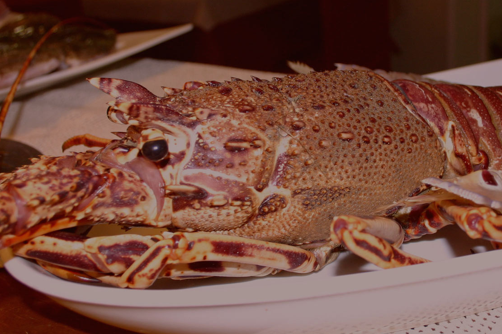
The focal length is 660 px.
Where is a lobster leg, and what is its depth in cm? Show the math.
Location: (165, 258)
Edge pixels: (14, 250), (329, 258)
Size in pixels = √((329 - 14)² + (258 - 250)²) = 315 px
Physical size ≈ 15.9 cm
Distance = focal length · physical size / size in pixels = 660 · 15.9 / 315 = 33.3 cm
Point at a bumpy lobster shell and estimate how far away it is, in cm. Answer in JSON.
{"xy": [285, 154], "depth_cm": 36.9}
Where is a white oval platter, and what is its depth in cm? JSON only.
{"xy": [397, 288], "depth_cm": 30.5}
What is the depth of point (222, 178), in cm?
35.7
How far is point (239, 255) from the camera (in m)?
0.34
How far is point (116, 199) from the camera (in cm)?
34.6
